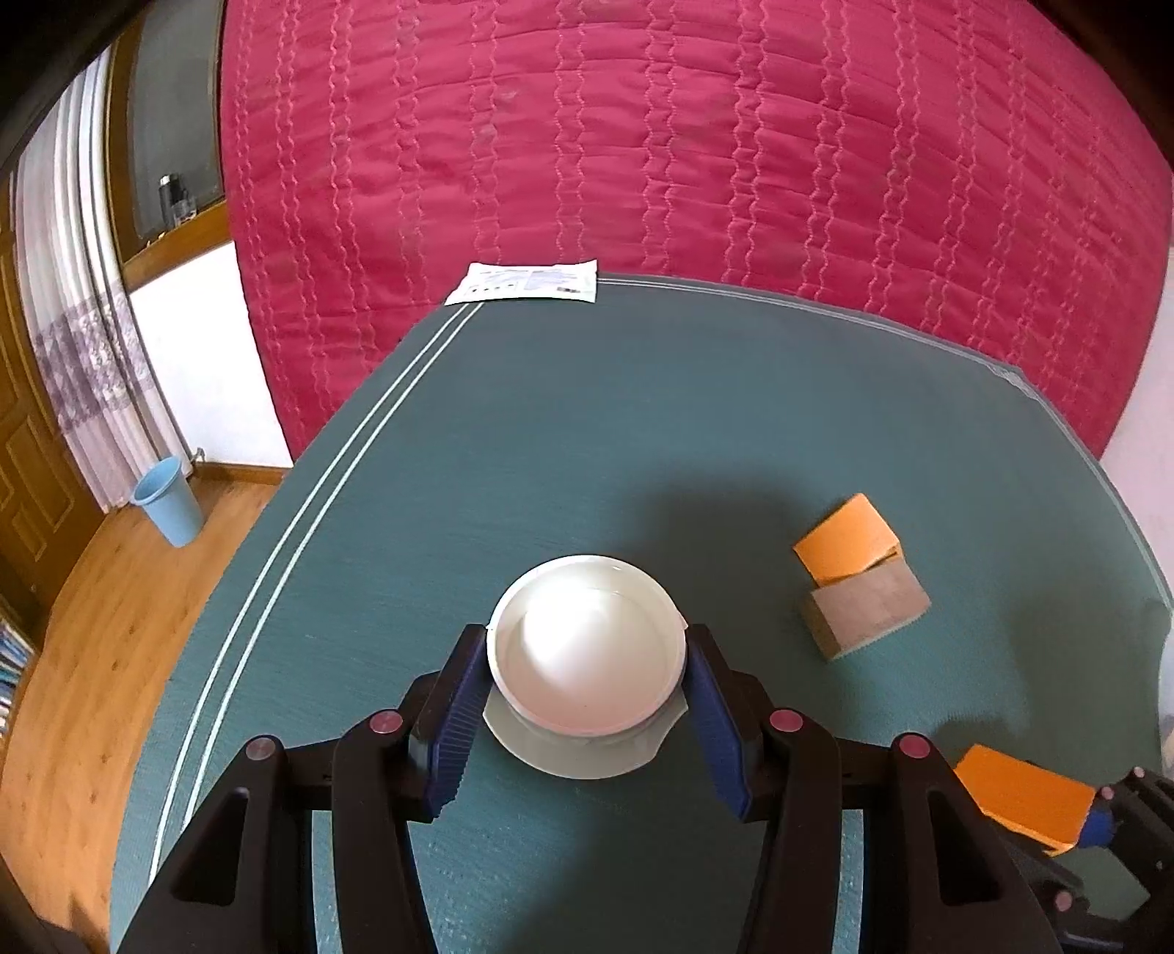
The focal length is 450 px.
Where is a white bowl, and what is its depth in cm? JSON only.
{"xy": [588, 643], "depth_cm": 11.2}
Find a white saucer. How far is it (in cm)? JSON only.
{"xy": [573, 760], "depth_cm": 11.1}
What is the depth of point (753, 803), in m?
0.06
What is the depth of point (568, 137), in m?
0.38
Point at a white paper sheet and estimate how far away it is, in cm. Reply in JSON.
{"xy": [525, 283], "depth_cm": 41.4}
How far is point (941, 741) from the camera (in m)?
0.12
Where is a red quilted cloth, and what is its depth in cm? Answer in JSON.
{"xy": [661, 147], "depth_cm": 37.6}
